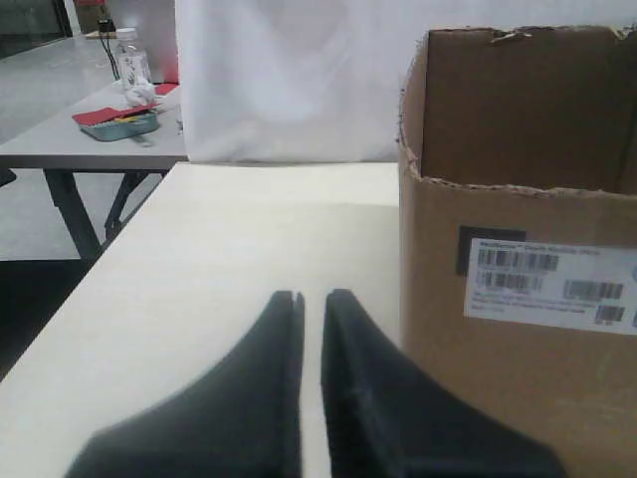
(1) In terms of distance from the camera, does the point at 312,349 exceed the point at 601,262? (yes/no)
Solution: No.
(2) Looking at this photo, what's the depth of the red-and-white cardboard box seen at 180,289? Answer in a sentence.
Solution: I can't spot any red-and-white cardboard box.
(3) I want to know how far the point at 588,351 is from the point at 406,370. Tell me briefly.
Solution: 182 millimetres
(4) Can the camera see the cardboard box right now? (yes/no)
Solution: Yes.
